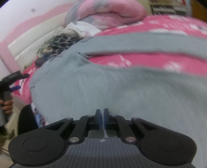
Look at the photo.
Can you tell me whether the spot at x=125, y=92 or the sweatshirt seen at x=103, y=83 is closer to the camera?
spot at x=125, y=92
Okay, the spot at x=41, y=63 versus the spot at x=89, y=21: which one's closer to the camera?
spot at x=41, y=63
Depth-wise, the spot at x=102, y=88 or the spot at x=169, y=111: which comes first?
spot at x=169, y=111
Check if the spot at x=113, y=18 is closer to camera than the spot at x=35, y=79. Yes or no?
no
